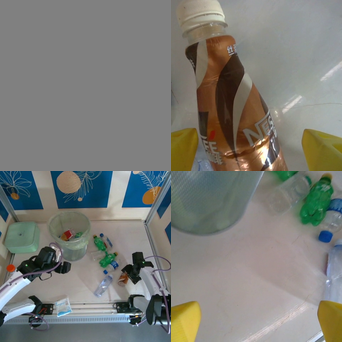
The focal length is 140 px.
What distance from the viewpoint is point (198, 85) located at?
0.256 ft

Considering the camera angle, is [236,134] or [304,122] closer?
[236,134]

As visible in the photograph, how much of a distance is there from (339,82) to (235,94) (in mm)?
91

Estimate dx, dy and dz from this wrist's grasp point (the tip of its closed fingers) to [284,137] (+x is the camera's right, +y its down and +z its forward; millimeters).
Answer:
(33, 20, 53)

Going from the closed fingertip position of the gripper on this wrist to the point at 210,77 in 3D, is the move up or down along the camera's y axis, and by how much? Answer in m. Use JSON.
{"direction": "up", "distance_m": 0.038}

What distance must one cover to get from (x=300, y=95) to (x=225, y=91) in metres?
0.077

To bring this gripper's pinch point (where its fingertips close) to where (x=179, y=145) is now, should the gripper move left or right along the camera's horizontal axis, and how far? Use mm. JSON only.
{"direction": "left", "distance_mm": 35}

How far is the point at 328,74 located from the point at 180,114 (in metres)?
0.159

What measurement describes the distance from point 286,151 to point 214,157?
99 mm

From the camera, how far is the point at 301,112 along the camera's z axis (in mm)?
133

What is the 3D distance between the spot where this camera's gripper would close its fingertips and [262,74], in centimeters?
5.5

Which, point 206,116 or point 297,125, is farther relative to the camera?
point 297,125

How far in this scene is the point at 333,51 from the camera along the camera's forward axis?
11.0 cm

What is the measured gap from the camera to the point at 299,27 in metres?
0.107

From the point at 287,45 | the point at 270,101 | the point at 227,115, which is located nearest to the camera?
the point at 227,115

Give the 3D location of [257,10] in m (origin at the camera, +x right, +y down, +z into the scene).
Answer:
(0.001, -0.057, 0.107)

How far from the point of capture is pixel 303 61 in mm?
116

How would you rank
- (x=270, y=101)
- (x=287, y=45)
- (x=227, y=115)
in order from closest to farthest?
(x=227, y=115) → (x=287, y=45) → (x=270, y=101)

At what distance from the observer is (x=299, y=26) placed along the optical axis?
0.352 ft

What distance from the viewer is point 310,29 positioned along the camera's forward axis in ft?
0.351

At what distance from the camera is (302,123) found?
0.138 metres

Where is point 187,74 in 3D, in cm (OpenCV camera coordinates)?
(-7.0, -1.1, 13.7)

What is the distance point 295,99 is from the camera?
0.130m

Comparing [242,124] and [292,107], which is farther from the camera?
[292,107]

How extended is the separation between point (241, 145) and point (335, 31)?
10.2cm

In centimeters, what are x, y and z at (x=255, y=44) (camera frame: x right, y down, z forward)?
(-0.1, -3.4, 11.7)

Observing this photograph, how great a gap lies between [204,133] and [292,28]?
0.096 m
